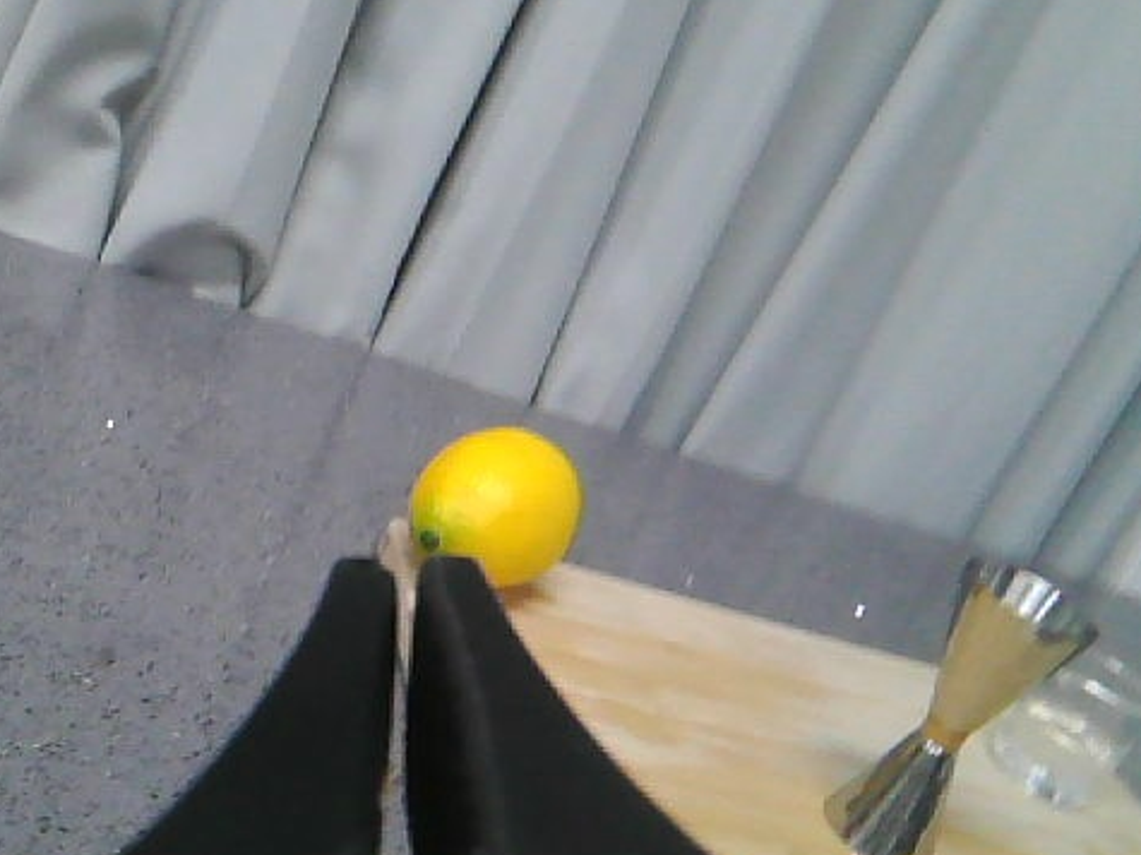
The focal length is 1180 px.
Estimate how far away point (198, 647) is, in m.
0.430
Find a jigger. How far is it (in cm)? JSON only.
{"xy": [1014, 630], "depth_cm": 40.5}
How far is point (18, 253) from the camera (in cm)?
68.9
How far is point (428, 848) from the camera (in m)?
0.097
